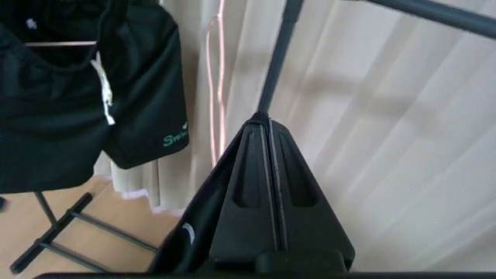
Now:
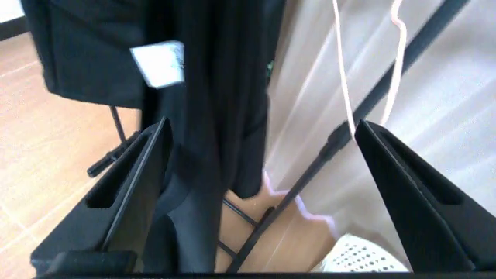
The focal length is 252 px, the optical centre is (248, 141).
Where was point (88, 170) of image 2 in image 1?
[12, 267]
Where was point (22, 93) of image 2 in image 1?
out of view
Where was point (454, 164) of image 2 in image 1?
[349, 175]
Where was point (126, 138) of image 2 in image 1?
[57, 219]
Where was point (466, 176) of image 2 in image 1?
[360, 182]
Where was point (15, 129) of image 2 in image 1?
out of view
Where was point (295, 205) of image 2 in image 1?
hidden
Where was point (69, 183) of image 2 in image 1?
out of view
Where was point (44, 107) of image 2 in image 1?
out of view
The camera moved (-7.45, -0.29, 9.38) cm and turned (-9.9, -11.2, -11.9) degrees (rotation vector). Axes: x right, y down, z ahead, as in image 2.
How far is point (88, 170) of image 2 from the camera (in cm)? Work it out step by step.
In image 1: (12, 267)
Lens distortion: too large to triangulate
Depth: about 115.5 cm
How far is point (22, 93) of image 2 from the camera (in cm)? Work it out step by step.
In image 1: out of view, so can't triangulate
Depth: about 131.2 cm
